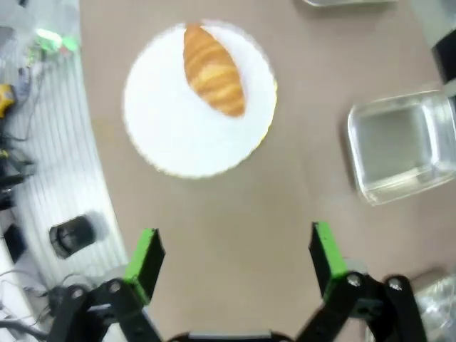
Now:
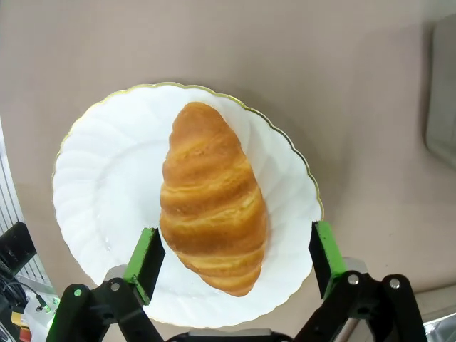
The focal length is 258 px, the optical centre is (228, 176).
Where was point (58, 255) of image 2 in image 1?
[122, 161]
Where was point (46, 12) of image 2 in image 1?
[113, 26]
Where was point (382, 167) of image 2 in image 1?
[287, 33]
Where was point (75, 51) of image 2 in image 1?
[133, 37]
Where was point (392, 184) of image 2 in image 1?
[297, 39]
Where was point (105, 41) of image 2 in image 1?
[147, 29]
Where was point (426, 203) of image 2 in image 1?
[328, 43]
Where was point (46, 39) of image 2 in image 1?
[115, 37]
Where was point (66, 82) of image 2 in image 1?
[130, 51]
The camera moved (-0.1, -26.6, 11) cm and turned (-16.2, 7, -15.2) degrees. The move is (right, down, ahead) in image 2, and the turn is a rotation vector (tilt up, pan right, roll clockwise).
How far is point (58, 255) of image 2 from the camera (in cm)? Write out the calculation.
Match in image 1: (122, 161)
Lens distortion: too large to triangulate
Depth by eye ~ 23.4 cm
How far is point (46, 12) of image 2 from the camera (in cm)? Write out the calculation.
Match in image 1: (113, 26)
Lens distortion: too large to triangulate
Depth by eye ~ 14.4 cm
